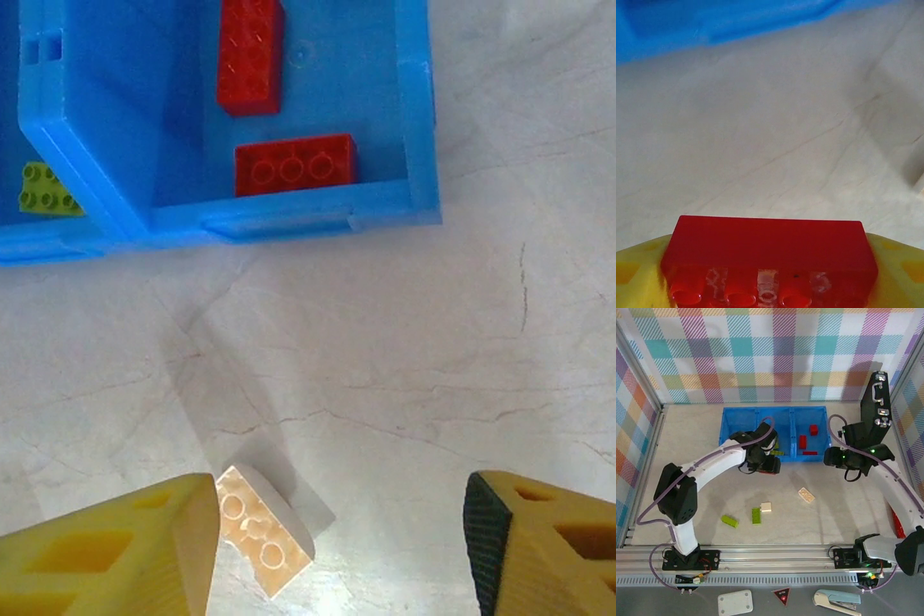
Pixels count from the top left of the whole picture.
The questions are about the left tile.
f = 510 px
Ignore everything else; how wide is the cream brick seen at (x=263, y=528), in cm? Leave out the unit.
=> 3.5
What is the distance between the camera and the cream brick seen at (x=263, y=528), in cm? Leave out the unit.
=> 26.2
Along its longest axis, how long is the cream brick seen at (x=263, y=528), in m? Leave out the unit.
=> 0.063
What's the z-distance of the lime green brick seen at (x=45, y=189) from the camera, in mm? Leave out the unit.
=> 306
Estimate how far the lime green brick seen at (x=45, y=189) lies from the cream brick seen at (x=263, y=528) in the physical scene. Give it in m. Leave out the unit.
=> 0.239
